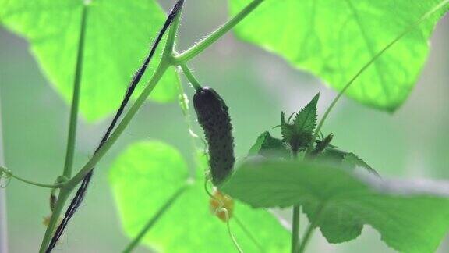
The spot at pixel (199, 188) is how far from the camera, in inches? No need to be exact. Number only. 33
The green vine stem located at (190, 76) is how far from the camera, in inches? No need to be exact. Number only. 24
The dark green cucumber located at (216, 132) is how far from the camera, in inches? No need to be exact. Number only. 23
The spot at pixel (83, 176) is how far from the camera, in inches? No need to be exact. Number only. 24
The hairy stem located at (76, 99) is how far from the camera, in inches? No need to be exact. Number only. 26
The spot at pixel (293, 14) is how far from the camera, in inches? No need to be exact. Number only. 31
